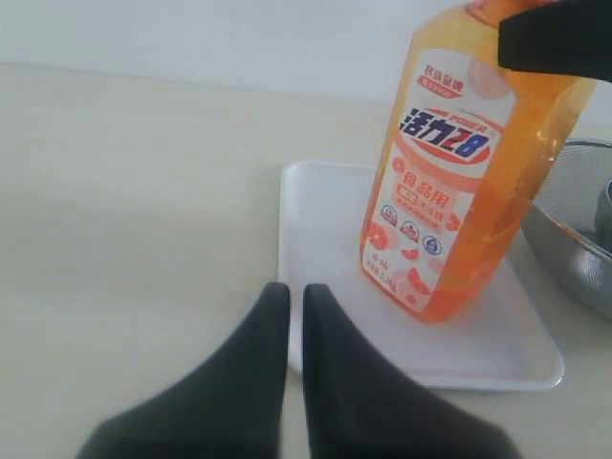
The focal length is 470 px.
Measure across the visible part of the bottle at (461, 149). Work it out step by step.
Actual span ≈ 9.6 cm
Opposite edges: (392, 112), (538, 191)
Span in pixels = √((538 - 392)² + (191 - 112)²) = 166 px
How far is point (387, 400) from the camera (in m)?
0.065
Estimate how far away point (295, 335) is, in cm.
11.2
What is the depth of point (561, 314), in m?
0.368
